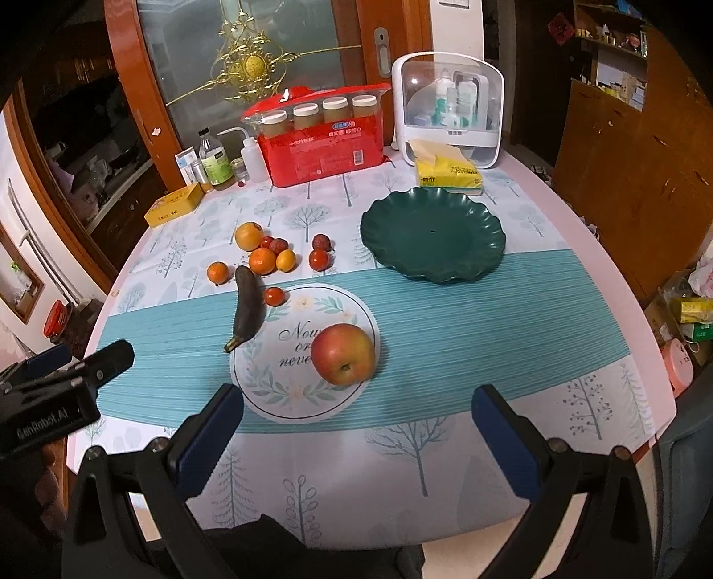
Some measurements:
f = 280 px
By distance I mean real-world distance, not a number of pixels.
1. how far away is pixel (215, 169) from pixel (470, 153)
approx. 68.3 cm
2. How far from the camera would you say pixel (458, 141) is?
approx. 50.9 cm
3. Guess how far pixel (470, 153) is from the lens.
approx. 56.1 cm
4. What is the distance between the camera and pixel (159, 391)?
approx. 31.8 cm
